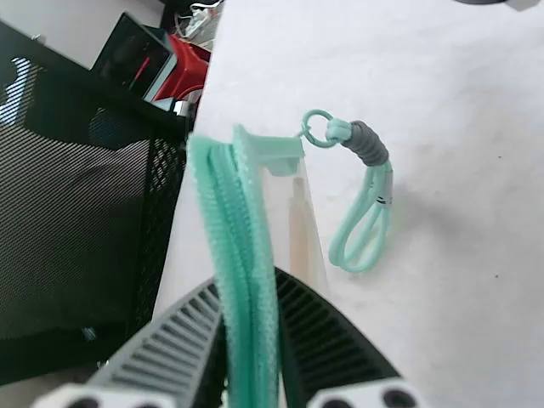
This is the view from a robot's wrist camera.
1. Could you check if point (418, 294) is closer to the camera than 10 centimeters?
nope
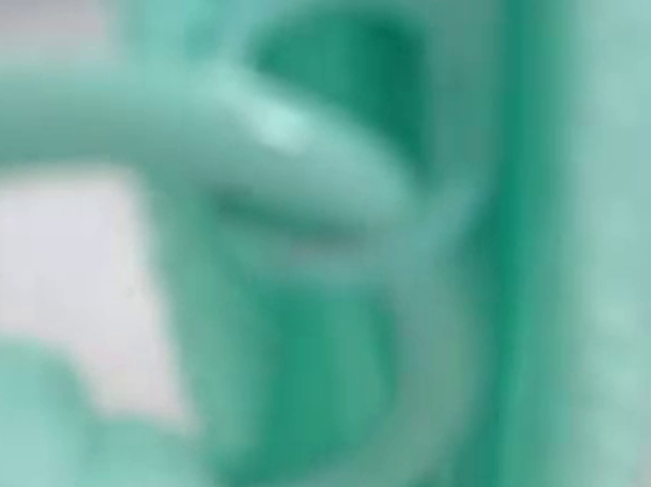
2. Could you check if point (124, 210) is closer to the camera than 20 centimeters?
nope
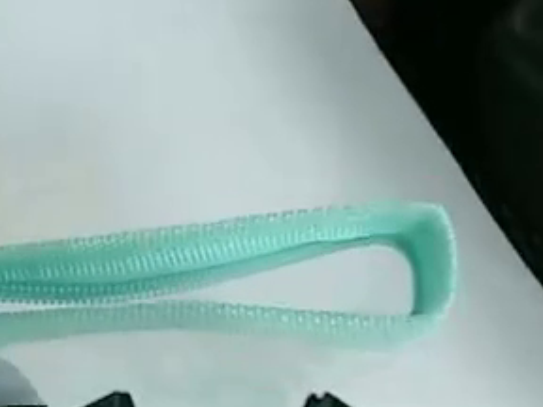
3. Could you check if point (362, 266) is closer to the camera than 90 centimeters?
yep
